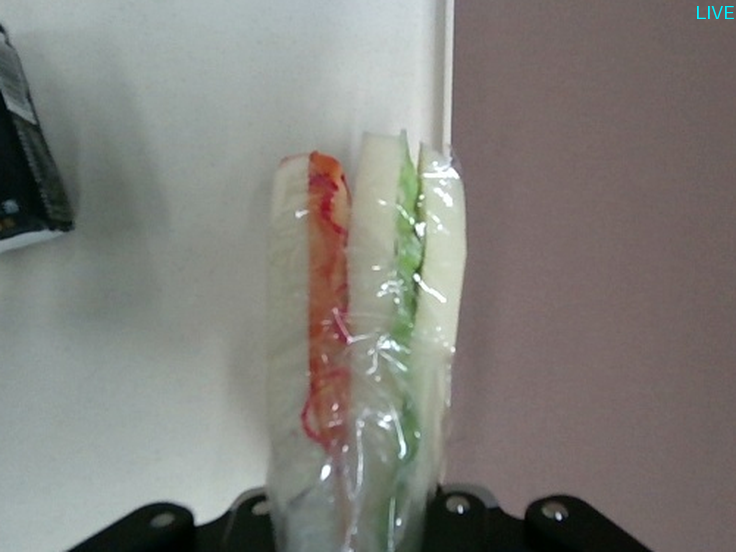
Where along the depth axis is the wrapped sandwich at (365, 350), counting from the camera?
12.6 cm
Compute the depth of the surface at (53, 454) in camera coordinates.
21.2 cm
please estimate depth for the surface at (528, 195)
23.5 cm
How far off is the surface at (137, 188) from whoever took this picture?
21.3 cm
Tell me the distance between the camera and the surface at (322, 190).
14.5 cm
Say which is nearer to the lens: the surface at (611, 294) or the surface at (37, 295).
the surface at (37, 295)
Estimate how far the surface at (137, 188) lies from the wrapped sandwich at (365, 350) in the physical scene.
13.0 cm
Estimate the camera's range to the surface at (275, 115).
21.8 cm
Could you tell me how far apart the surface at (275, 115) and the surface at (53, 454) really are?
14.8 cm
